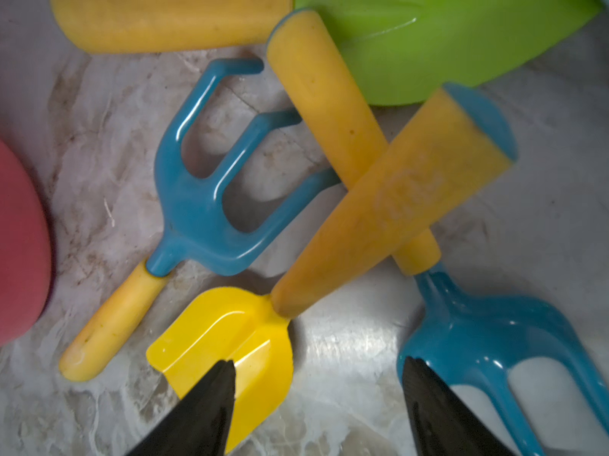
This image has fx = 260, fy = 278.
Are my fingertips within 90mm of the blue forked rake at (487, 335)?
yes

